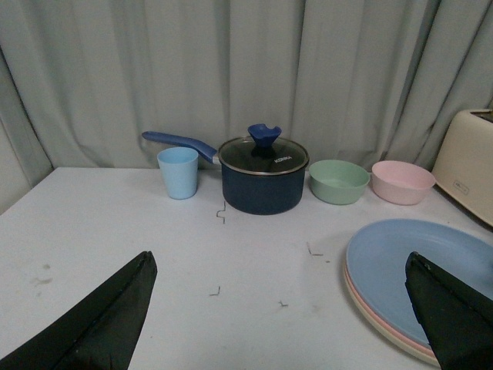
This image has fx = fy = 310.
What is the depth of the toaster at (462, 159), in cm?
60.4
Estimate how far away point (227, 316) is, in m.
0.38
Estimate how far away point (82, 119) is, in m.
0.62
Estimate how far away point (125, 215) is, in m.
0.56
